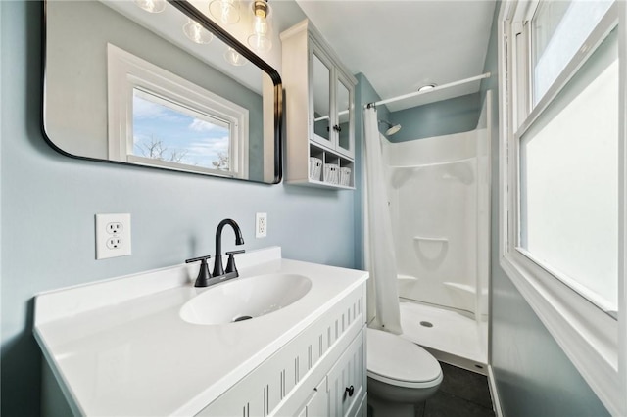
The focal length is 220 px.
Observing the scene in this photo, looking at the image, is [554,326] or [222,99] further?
[222,99]

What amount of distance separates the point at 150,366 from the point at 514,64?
1661 millimetres

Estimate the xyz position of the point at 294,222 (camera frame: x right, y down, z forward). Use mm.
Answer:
(-106, 79, 1238)

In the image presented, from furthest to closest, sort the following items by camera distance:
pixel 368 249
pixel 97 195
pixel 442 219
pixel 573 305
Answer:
1. pixel 442 219
2. pixel 368 249
3. pixel 97 195
4. pixel 573 305

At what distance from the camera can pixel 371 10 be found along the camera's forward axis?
129cm

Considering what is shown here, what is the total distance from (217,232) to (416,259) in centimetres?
226

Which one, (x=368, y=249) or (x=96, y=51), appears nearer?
(x=96, y=51)

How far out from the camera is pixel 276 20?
1.18m

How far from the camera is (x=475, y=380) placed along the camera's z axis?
4.74ft

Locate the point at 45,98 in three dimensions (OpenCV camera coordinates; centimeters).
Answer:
(-61, -25, 51)

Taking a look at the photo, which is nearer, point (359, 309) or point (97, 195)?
point (97, 195)

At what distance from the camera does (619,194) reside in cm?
30

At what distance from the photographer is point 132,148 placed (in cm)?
64

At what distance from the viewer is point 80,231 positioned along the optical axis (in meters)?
0.55

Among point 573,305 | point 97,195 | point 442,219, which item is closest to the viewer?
point 573,305

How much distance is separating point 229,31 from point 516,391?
6.02 ft

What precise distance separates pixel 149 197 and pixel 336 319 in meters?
0.68

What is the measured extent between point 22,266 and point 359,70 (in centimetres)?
213

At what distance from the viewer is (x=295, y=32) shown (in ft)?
3.78

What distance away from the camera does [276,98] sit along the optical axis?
3.67 ft

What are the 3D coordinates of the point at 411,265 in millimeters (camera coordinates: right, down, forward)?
(1083, 630, 2459)

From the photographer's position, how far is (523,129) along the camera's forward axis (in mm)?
901

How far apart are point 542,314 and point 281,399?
673mm
